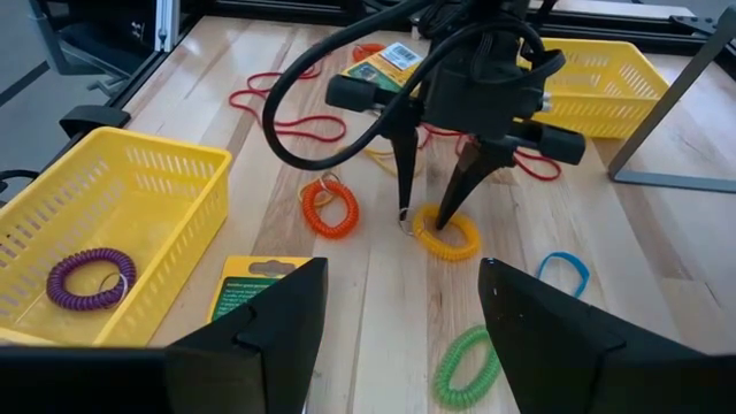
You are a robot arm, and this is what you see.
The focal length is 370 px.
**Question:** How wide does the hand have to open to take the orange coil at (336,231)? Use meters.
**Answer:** 0.045 meters

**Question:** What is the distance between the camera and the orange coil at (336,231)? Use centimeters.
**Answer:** 29.4 centimeters

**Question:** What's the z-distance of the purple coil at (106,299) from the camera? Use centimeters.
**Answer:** 24.4 centimeters

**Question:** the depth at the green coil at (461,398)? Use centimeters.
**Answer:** 22.3 centimeters

